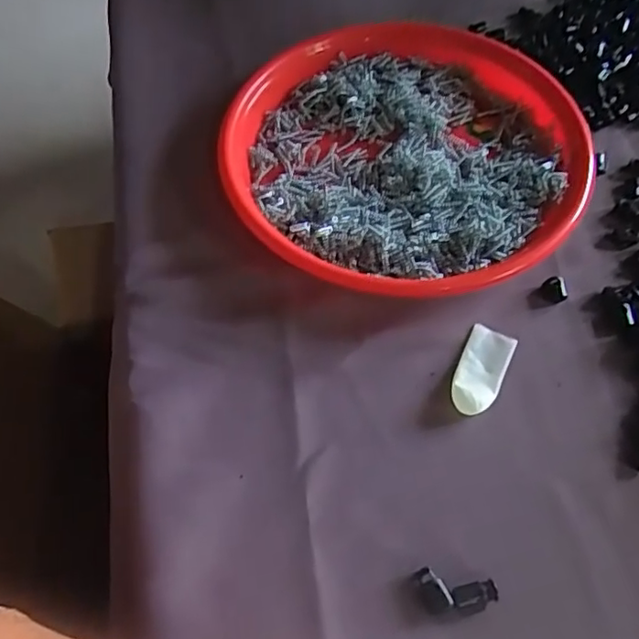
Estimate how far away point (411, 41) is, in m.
0.396
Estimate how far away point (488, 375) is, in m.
0.341
